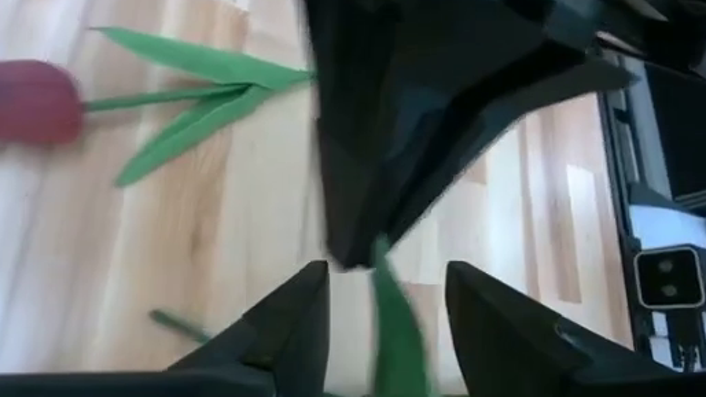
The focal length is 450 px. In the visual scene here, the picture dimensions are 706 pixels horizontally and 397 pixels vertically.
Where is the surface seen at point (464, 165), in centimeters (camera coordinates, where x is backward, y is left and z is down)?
(-10.9, -2.7, -0.8)

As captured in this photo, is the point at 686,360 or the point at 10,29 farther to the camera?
the point at 686,360

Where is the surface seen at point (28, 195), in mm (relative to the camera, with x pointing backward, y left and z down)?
(-183, 136, -1)

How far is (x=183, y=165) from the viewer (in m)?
0.217

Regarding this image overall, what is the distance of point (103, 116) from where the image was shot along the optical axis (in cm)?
20.6

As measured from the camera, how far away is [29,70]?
0.171 m

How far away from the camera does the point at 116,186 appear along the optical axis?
200 millimetres

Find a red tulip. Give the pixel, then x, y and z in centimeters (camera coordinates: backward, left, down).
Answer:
(10, 100), at (-16.5, 13.0, -3.7)

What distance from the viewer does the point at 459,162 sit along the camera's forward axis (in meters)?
0.107

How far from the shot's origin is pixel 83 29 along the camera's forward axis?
0.212m

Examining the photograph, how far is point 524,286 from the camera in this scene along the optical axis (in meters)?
0.304

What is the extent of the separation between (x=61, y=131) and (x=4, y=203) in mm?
37

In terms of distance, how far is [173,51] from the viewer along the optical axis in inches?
8.95

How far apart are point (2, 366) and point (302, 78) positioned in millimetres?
196

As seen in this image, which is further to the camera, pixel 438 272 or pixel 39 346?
pixel 438 272

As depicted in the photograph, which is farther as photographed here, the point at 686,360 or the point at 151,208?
the point at 686,360
